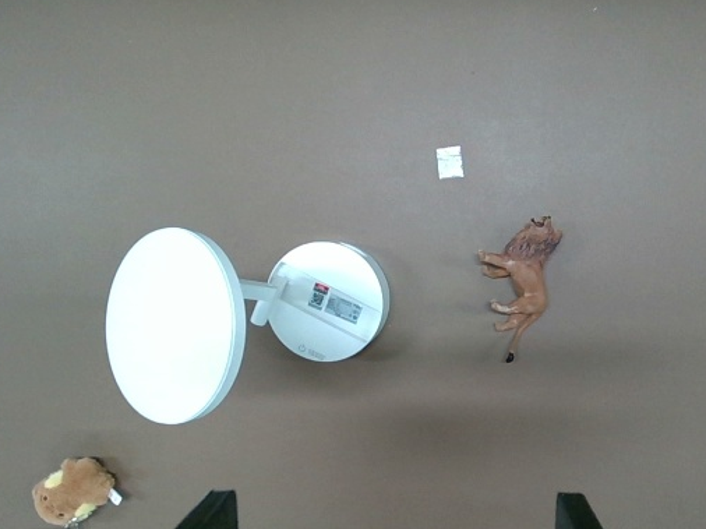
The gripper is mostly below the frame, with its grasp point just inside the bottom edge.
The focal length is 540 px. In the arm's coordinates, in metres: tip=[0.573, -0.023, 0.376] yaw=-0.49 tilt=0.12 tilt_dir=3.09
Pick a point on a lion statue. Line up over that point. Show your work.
Lion statue: pixel (522, 260)
Spot straight below the gripper: (463, 309)
Error right in the picture ≈ 0.057 m
Error up in the picture ≈ 0.050 m
Picture right, in the arm's axes = (cos(yaw), sin(yaw)) = (cos(-0.49), sin(-0.49)) = (0.882, -0.471)
Picture up, in the arm's axes = (-sin(yaw), cos(yaw)) = (0.471, 0.882)
Move = error right × picture right + error up × picture up = 0.057 × (0.882, -0.471) + 0.050 × (0.471, 0.882) = (0.074, 0.017) m
Goal = tip + move = (0.573, -0.023) + (0.074, 0.017) = (0.647, -0.006) m
Distance to move = √(0.074² + 0.017²) = 0.076 m
Lined up before moving (within 0.02 m)? 0.076 ≥ 0.02, so no
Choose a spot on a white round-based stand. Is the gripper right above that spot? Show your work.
White round-based stand: pixel (175, 309)
Spot straight below the gripper: (463, 309)
Error right in the picture ≈ -0.158 m
Error up in the picture ≈ 0.038 m
Picture right, in the arm's axes = (cos(yaw), sin(yaw)) = (cos(-0.49), sin(-0.49)) = (0.882, -0.471)
Picture up, in the arm's axes = (-sin(yaw), cos(yaw)) = (0.471, 0.882)
Move = error right × picture right + error up × picture up = -0.158 × (0.882, -0.471) + 0.038 × (0.471, 0.882) = (-0.121, 0.108) m
Goal = tip + move = (0.573, -0.023) + (-0.121, 0.108) = (0.452, 0.085) m
Distance to move = √((-0.121)² + 0.108²) = 0.162 m
Lined up (within 0.02 m)? 0.162 ≥ 0.02, so no
